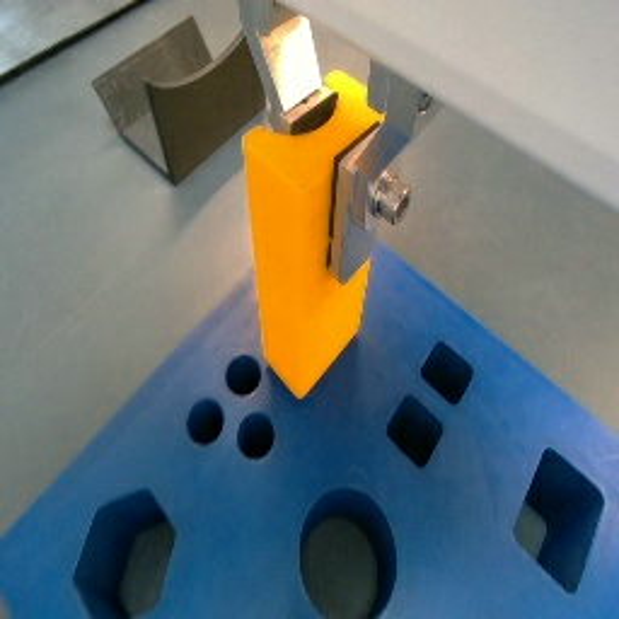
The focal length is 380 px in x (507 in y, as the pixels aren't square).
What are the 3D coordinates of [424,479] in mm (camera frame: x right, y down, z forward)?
(59, 60, 181)

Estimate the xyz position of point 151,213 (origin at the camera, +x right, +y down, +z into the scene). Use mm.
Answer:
(-130, -63, 324)

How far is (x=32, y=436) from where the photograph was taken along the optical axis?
0.787ft

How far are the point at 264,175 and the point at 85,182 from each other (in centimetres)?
29.1

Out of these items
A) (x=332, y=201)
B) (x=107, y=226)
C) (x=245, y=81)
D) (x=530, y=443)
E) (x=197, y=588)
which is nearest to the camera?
(x=332, y=201)

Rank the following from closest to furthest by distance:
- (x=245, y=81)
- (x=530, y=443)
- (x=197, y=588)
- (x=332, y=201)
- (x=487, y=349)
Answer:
(x=332, y=201)
(x=197, y=588)
(x=530, y=443)
(x=487, y=349)
(x=245, y=81)

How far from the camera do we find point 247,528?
0.562 feet

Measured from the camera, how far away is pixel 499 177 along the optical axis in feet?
1.14

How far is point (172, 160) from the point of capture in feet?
1.06

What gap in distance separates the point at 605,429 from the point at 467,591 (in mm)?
100

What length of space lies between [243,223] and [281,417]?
16.3 cm

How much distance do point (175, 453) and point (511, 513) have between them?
0.16 m

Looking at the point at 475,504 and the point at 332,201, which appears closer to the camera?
the point at 332,201

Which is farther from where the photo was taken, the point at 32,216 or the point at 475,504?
the point at 32,216

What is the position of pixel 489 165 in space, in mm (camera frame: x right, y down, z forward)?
(176, -103, 353)

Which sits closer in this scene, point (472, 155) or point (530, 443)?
point (530, 443)

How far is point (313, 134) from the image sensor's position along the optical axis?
0.417 feet

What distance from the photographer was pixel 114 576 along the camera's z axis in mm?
196

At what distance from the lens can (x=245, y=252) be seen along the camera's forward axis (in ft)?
1.00

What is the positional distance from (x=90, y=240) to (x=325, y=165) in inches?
10.40

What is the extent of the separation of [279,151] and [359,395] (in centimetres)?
11.2

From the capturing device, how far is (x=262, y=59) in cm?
11.7

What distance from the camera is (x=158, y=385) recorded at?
0.660 ft
